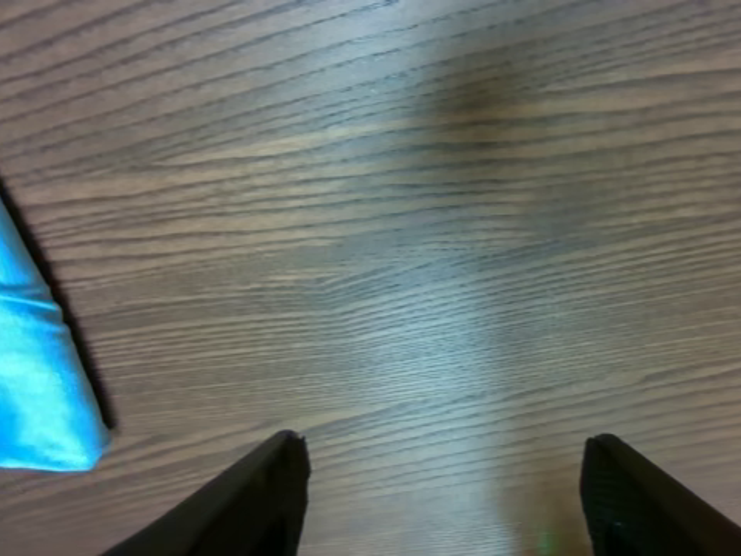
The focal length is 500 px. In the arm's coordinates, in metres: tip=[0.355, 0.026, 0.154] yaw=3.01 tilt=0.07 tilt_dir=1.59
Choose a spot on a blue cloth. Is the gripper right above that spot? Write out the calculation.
Blue cloth: pixel (27, 416)
Where the gripper would land: (442, 188)
Error right in the image ≈ -0.228 m
Error up in the image ≈ -0.123 m
Image right, in the arm's axes = (cos(yaw), sin(yaw)) = (cos(3.01), sin(3.01)) = (-0.991, 0.131)
Image up, in the arm's axes = (-sin(yaw), cos(yaw)) = (-0.131, -0.991)
Move = error right × image right + error up × image up = -0.228 × (-0.991, 0.131) + (-0.123) × (-0.131, -0.991) = (0.242, 0.092) m
New position = tip + move = (0.355, 0.026) + (0.242, 0.092) = (0.597, 0.118) m
Length of the move = √(0.242² + 0.092²) = 0.259 m
Lined up (within 0.02 m)? 0.259 ≥ 0.02, so no
